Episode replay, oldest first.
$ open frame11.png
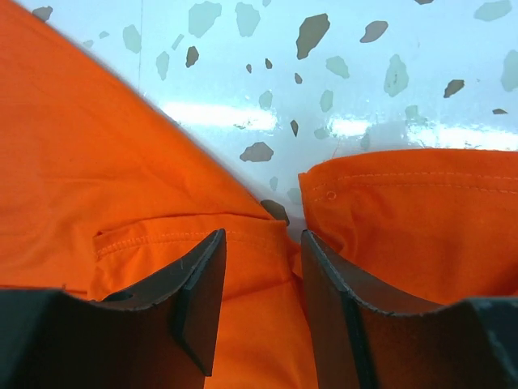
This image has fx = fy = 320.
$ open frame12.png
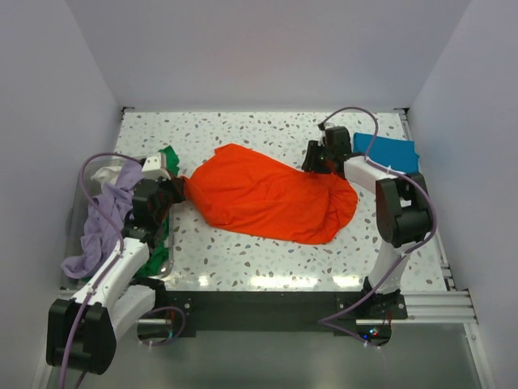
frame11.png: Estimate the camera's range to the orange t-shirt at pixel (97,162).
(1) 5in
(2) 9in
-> 2
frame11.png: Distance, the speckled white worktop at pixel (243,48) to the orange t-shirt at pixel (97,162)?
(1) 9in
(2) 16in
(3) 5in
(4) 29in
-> 3
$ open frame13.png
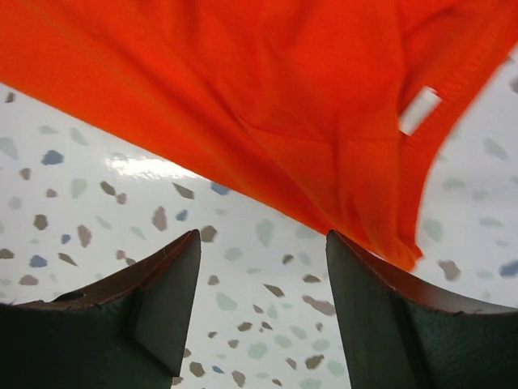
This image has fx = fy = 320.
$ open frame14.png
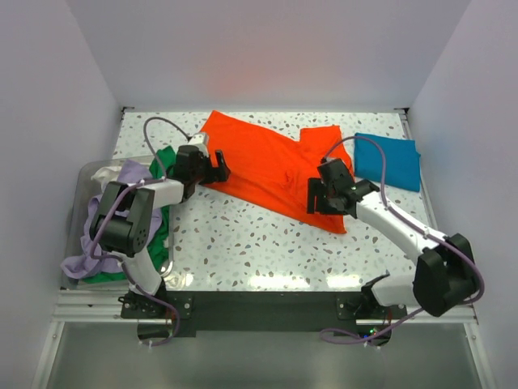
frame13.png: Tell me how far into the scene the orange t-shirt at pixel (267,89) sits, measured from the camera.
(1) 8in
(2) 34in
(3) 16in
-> 1
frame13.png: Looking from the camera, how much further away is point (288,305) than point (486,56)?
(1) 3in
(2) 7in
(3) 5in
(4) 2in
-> 1
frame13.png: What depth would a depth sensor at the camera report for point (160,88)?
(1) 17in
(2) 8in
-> 2
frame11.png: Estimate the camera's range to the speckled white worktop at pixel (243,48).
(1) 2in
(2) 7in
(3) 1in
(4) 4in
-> 2
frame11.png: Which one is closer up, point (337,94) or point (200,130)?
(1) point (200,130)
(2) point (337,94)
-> 2
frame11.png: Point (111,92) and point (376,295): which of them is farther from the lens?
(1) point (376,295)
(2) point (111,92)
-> 2
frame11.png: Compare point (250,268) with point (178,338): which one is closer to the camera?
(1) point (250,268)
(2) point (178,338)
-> 2
